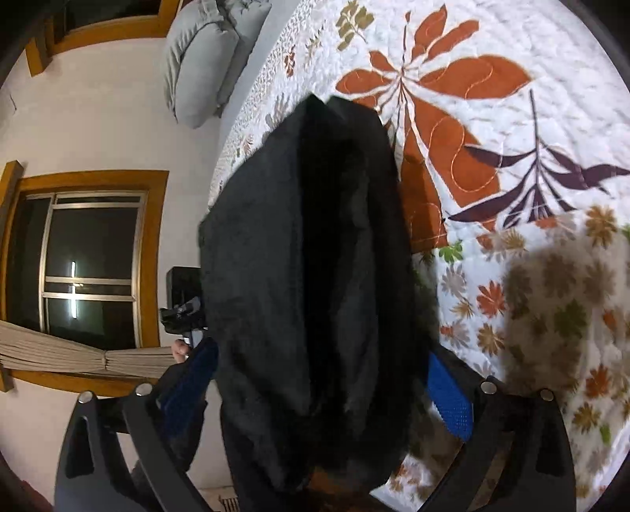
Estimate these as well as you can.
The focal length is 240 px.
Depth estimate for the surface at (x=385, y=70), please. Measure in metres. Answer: 0.115 metres
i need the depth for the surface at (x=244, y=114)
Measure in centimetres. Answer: 65.9 centimetres
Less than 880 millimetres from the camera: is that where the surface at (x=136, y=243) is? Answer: no
